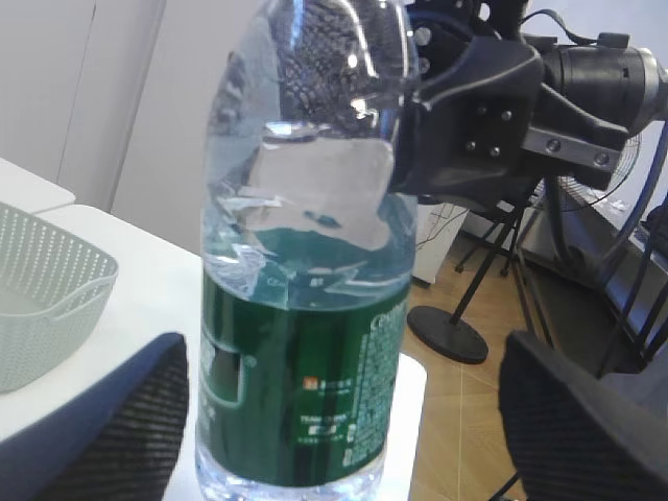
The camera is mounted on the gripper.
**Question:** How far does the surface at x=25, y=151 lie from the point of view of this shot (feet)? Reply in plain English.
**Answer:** Roughly 5 feet from the viewpoint.

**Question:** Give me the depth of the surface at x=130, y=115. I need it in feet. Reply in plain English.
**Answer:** Maybe 6 feet.

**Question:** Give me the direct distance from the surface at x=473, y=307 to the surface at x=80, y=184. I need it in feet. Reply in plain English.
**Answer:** Close to 7 feet.

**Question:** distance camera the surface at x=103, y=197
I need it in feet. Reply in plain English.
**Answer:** Roughly 7 feet.

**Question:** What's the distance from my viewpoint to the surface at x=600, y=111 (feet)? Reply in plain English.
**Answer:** About 1 foot.

